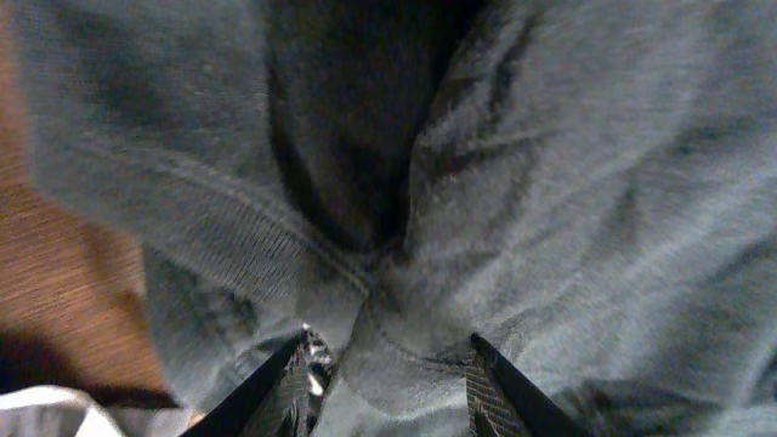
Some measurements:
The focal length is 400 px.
With 30 mm more along my pointing direction, would I still be short of the garment at pixel (565, 236)? Yes or no?
Answer:
no
How far left or right of the fingertips is the garment at pixel (565, 236)? Tell me briefly.
Answer:
Approximately 46 mm to the right.
Q: Based on the wrist camera image, which vertical direction must the end effector shift to point directly at the garment at pixel (565, 236)? Answer in a sentence.
Answer:
I'd say up.
